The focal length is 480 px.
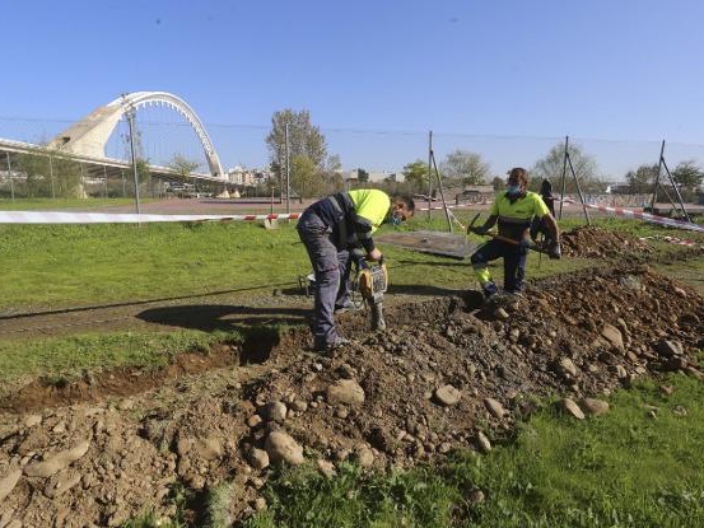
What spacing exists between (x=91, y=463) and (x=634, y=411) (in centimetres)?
372

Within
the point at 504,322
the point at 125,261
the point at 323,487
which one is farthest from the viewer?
the point at 125,261

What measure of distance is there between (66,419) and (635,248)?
12303 mm

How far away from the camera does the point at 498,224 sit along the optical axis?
6.51m

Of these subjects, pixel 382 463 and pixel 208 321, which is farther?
pixel 208 321

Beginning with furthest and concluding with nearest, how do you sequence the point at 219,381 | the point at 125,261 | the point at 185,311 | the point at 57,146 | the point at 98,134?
the point at 98,134
the point at 57,146
the point at 125,261
the point at 185,311
the point at 219,381

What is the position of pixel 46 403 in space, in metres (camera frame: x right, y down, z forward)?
(-2.50, 1.14, 3.91)

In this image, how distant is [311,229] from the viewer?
15.0 ft

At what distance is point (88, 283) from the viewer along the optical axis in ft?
23.8

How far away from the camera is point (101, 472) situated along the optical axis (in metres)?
2.61

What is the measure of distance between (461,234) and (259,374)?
8.66 m

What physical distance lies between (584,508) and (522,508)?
33 cm

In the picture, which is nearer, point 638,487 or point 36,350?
point 638,487

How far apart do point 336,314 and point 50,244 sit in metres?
7.76

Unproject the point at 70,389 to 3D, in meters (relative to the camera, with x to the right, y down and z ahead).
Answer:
(-2.36, 1.06, 4.02)

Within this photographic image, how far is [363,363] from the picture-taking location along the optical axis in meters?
3.81

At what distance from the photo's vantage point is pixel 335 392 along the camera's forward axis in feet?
11.2

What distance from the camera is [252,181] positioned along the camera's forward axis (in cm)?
3611

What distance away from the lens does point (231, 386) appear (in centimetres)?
371

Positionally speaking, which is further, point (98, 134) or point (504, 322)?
point (98, 134)

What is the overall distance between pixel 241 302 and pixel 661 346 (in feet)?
15.7

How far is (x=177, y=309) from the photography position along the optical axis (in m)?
5.98

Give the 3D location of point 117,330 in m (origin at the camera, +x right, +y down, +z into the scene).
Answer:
(-2.53, 0.72, 5.18)
